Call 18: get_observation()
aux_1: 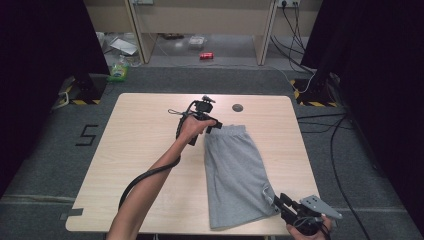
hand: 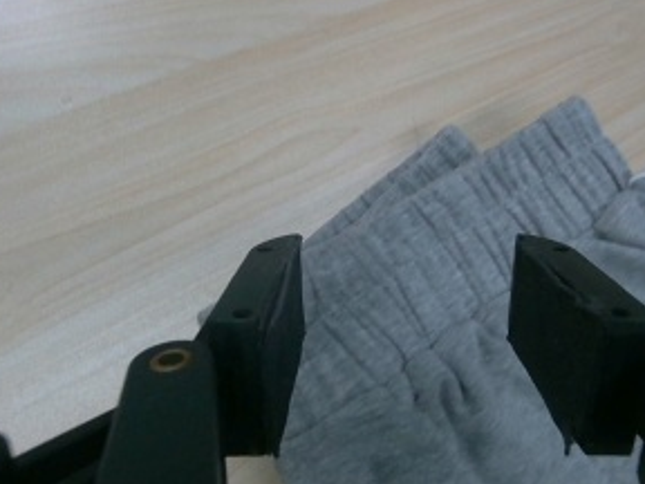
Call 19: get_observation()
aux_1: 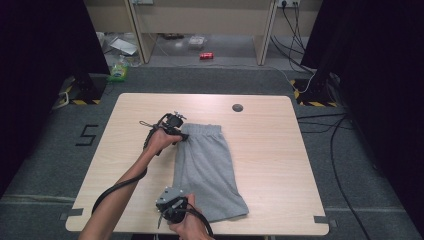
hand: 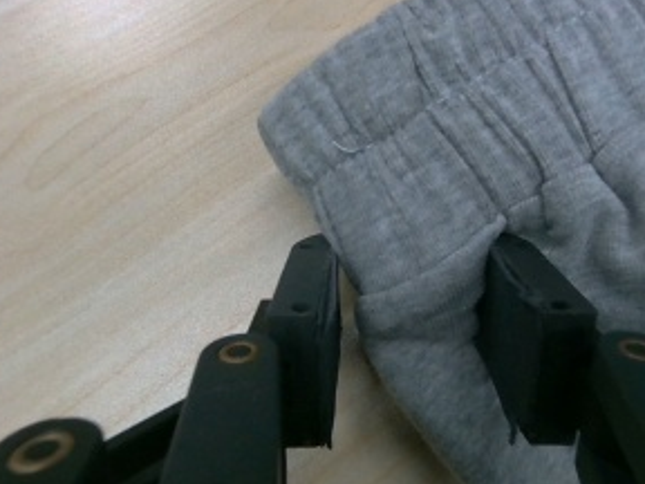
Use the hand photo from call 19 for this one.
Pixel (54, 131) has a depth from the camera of 13.8 cm.
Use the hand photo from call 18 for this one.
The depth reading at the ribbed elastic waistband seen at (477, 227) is 16.4 cm.
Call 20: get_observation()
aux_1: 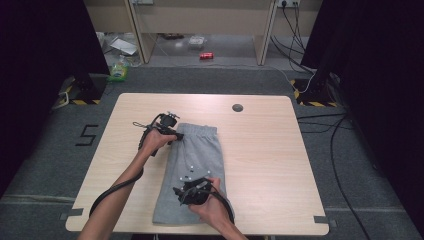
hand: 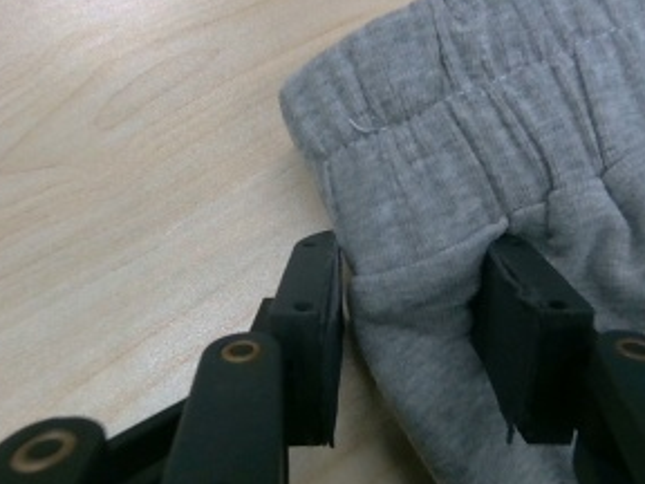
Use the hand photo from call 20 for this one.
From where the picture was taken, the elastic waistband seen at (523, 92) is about 9.3 cm away.
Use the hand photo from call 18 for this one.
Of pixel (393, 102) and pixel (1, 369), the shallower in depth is pixel (1, 369).
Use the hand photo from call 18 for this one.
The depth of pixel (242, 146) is 19.1 cm.
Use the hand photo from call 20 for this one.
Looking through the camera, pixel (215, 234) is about 12.2 cm away.
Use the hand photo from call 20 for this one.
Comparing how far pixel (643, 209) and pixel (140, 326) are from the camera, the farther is pixel (140, 326).
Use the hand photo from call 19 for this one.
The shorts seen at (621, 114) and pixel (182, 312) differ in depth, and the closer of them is the shorts seen at (621, 114).
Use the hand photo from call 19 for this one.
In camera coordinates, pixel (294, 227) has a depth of 12.5 cm.
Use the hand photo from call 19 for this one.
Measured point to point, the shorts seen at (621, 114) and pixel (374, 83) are 5.2 cm apart.
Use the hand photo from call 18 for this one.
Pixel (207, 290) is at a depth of 17.3 cm.
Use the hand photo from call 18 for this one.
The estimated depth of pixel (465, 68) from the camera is 21.9 cm.
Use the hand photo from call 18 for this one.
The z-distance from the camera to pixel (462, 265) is 15.9 cm.
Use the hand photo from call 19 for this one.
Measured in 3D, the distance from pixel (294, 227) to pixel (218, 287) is 2.4 cm.
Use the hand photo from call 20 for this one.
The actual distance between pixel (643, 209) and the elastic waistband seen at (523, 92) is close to 3.3 cm.
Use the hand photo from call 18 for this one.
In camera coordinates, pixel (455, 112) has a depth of 21.1 cm.
